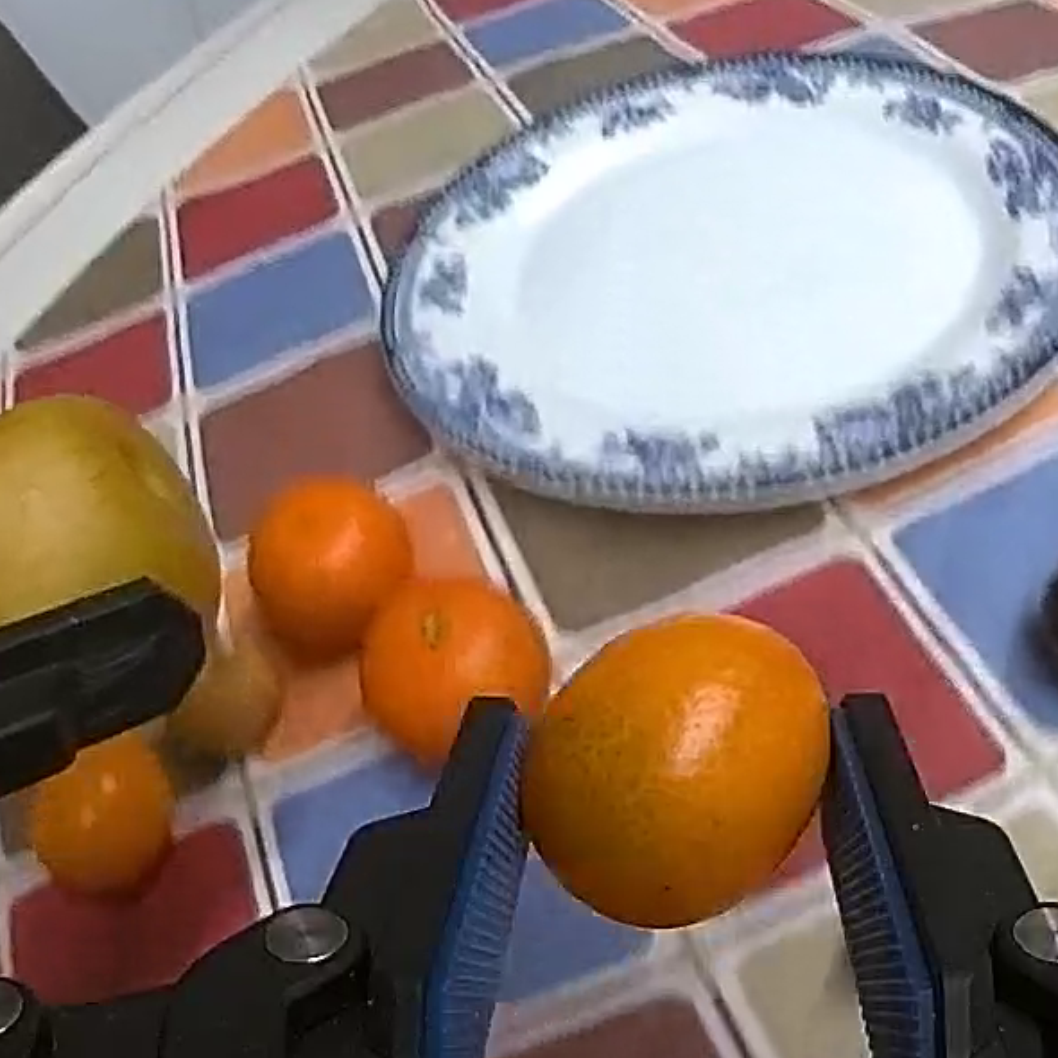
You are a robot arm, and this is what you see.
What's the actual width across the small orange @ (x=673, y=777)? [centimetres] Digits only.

3.4

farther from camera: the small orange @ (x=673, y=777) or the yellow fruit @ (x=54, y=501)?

yellow fruit

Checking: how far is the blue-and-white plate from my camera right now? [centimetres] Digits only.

32.5

